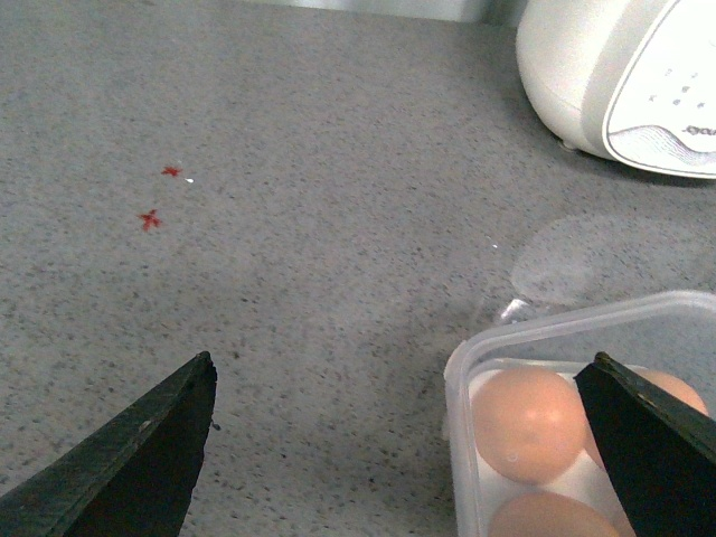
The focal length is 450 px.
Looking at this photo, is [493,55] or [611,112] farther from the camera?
[493,55]

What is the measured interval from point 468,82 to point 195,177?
0.275 m

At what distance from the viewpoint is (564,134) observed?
0.349m

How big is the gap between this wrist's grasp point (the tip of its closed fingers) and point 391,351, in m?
0.133

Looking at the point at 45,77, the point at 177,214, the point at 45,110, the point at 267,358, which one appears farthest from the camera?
the point at 45,77

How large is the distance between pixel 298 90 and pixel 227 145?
0.329 feet

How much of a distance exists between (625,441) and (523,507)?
3.14 inches

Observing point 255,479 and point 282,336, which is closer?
point 255,479

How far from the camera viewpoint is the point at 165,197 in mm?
291

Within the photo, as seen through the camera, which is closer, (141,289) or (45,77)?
(141,289)

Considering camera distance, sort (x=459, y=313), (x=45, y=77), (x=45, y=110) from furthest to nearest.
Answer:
1. (x=45, y=77)
2. (x=45, y=110)
3. (x=459, y=313)

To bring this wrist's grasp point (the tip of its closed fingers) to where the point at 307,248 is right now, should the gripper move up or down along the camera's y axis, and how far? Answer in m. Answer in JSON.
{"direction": "up", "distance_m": 0.038}

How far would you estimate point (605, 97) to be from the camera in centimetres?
28.9

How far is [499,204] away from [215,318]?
20.7 cm

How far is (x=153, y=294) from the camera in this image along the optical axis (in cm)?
24.3

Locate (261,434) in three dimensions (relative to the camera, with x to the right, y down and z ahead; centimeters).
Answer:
(-4.3, 7.2, 20.1)

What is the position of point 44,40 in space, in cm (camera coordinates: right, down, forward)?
(-29.0, -21.7, 41.0)

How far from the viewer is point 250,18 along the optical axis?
18.81 inches

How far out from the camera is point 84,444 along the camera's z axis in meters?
0.070

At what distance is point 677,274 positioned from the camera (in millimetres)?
290

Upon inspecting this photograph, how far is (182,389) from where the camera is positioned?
3.29 inches

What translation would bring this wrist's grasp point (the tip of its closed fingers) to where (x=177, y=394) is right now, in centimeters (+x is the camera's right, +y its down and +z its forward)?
(-4.2, 0.1, -1.9)

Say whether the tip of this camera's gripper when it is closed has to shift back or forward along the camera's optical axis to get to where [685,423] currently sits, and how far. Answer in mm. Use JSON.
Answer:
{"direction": "back", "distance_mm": 27}

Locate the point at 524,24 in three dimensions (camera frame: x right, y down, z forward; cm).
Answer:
(14.3, -21.5, 37.8)

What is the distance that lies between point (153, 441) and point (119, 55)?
1.452 ft

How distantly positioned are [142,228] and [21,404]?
0.377ft

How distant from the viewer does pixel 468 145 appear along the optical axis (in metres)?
0.358
